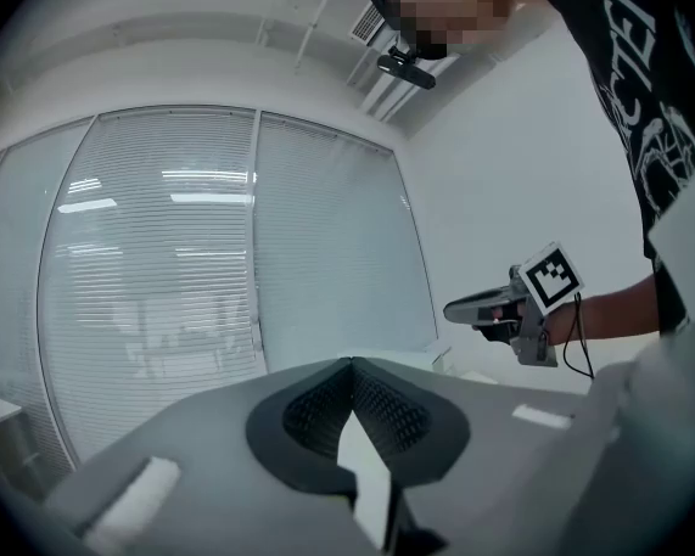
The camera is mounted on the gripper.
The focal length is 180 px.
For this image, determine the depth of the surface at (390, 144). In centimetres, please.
118.1 centimetres
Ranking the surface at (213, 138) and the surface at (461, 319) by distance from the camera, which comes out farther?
The surface at (213, 138)
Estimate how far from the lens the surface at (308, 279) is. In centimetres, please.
75.5 centimetres
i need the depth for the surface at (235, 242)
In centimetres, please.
63.5 centimetres
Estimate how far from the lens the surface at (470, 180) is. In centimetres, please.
92.2 centimetres
